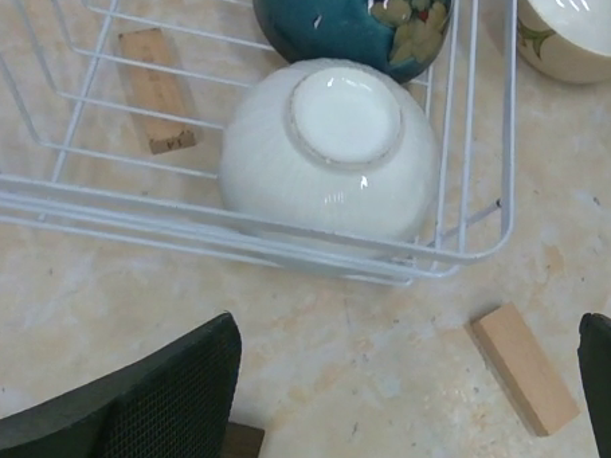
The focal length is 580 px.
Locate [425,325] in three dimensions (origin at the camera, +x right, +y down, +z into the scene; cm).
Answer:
(7.0, 5.7, 33.1)

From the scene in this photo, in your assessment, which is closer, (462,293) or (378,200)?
(378,200)

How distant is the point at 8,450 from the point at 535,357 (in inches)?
11.64

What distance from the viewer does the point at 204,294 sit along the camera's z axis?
1.087 ft

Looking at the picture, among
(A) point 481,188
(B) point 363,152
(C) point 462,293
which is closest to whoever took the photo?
(B) point 363,152

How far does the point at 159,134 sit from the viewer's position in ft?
1.150

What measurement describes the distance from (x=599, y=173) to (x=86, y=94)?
330 mm

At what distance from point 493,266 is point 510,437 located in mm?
102

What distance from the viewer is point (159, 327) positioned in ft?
1.062

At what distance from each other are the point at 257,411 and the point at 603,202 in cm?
26.1

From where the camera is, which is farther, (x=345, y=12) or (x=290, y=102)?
(x=345, y=12)

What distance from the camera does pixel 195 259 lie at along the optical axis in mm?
338

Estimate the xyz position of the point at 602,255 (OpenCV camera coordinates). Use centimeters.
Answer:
(19.4, 1.7, 35.5)

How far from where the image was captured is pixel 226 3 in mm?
403

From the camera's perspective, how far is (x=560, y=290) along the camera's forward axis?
34.4 centimetres

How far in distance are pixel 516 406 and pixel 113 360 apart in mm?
221

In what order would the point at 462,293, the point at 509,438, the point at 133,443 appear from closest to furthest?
the point at 133,443 < the point at 509,438 < the point at 462,293

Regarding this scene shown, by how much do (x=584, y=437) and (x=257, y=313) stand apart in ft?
0.666

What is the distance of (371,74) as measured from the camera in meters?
0.281

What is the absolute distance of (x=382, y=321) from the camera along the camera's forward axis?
33.1cm

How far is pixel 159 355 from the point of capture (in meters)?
0.121

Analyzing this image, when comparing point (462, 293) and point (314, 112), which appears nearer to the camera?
point (314, 112)

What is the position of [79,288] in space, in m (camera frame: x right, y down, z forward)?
(-0.116, 0.032, 0.329)
